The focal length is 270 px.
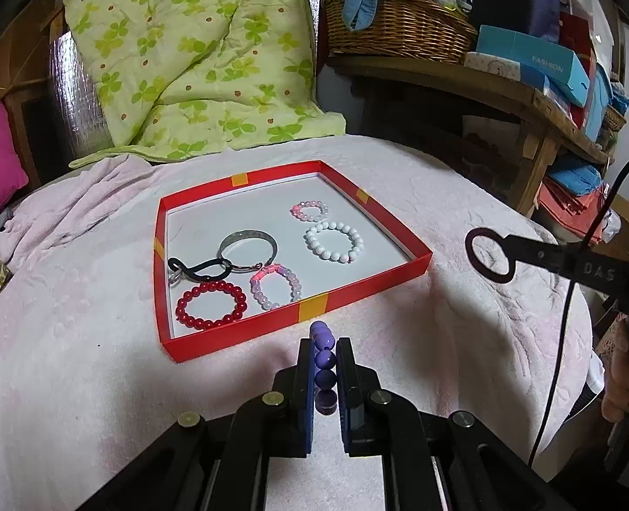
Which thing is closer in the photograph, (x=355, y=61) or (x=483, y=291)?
(x=483, y=291)

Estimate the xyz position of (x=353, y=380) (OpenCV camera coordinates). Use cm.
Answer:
(1.3, 4.3, 8.6)

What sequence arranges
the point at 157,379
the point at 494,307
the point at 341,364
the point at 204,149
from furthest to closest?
the point at 204,149 → the point at 494,307 → the point at 157,379 → the point at 341,364

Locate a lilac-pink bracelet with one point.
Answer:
[276, 285]

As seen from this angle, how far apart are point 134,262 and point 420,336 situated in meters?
0.340

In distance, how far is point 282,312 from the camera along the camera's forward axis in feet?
0.672

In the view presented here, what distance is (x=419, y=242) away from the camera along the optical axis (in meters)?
0.274

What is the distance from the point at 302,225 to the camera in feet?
1.083

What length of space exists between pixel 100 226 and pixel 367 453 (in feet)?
1.764

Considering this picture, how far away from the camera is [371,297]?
24.8cm

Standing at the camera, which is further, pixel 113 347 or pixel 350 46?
pixel 350 46

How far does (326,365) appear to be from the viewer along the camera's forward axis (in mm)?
110

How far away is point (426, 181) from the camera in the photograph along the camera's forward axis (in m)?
0.476

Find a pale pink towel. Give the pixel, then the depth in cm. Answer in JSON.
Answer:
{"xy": [453, 327], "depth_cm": 22.0}

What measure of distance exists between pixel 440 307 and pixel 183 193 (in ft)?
1.218

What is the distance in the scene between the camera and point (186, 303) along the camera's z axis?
9.09 inches

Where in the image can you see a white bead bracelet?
(334, 241)

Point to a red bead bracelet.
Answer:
[212,305]

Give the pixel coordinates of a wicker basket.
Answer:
(400,25)

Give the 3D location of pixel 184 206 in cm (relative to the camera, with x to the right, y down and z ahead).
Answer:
(-19.6, -7.8, 37.0)

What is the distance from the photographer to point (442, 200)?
416mm

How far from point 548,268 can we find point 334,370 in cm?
15.8

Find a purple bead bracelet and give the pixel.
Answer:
(323, 360)
